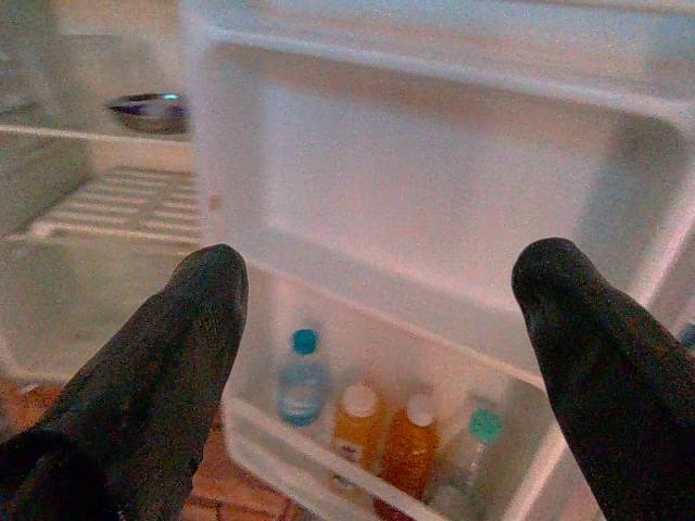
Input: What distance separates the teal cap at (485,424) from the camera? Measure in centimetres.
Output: About 42.5 centimetres.
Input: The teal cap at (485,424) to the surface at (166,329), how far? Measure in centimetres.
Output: About 42.1 centimetres.
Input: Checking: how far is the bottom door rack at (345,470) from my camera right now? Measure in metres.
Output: About 0.479 metres.
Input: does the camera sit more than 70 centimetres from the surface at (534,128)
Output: No.
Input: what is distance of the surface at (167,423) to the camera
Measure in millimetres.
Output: About 64 millimetres.
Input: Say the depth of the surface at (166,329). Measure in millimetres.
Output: About 68 millimetres.
